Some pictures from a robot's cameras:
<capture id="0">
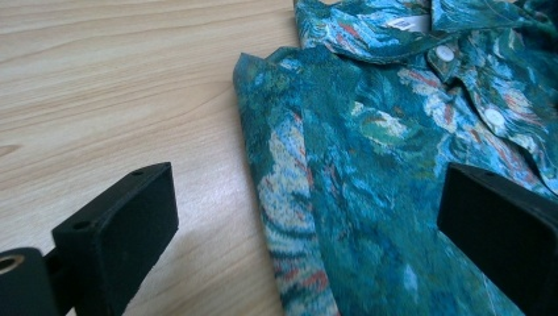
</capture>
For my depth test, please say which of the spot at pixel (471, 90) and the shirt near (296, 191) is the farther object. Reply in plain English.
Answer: It's the spot at pixel (471, 90).
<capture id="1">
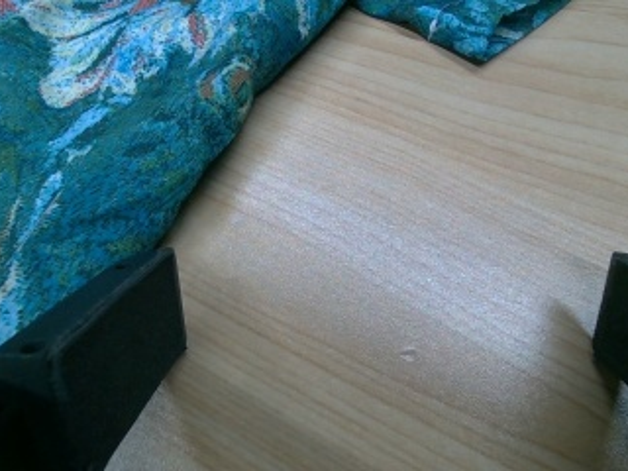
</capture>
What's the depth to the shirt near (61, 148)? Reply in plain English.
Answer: Depth: 121 millimetres.
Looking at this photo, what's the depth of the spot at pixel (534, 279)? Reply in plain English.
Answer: I'd say 98 millimetres.
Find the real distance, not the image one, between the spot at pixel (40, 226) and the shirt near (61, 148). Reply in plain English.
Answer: Roughly 38 millimetres in a straight line.
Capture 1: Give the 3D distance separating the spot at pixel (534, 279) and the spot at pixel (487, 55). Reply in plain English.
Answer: Just about 76 millimetres.
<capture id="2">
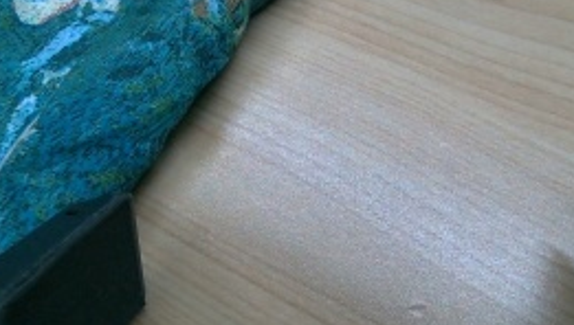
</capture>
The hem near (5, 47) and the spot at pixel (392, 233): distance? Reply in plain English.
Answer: Close to 107 millimetres.
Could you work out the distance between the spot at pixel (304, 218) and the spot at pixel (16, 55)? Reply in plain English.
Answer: It comes to 84 millimetres.
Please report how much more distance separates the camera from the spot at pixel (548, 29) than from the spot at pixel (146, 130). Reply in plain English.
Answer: About 23 millimetres.
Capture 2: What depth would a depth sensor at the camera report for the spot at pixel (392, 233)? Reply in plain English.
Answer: Estimated at 100 millimetres.
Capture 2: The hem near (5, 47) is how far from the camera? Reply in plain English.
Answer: 128 millimetres.
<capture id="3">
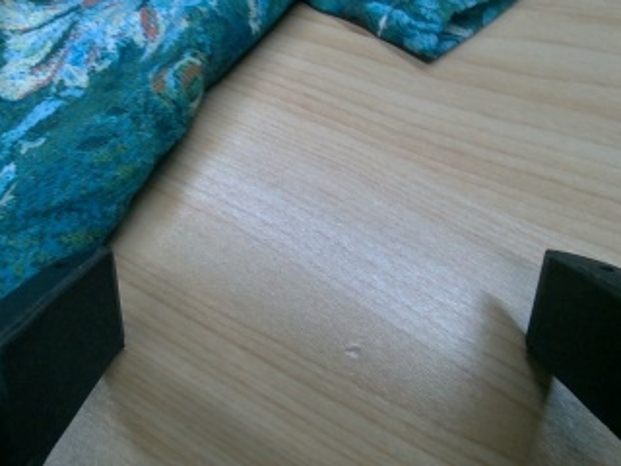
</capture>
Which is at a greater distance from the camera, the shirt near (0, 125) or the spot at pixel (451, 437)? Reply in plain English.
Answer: Farther: the shirt near (0, 125)
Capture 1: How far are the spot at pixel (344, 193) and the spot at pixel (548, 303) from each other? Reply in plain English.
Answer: Just about 57 millimetres.
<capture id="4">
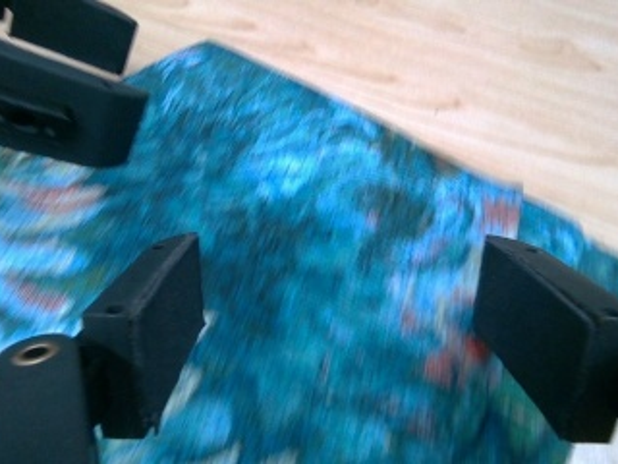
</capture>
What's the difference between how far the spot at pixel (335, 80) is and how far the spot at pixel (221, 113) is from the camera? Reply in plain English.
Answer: About 35 millimetres further away.
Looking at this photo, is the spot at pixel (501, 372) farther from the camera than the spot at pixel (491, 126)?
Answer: No.
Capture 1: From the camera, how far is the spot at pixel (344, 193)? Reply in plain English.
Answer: Roughly 114 millimetres from the viewpoint.
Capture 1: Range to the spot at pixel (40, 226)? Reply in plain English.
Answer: Close to 93 millimetres.
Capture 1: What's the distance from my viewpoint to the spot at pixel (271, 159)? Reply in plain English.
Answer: 121 millimetres or so.
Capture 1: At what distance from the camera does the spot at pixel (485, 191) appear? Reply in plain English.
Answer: Close to 111 millimetres.
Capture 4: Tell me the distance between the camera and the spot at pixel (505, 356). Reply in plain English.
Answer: Depth: 83 millimetres.
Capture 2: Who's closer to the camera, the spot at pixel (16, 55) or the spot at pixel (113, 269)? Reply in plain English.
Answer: The spot at pixel (113, 269) sits closer.
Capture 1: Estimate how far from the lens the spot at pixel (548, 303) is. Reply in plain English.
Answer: Close to 96 millimetres.
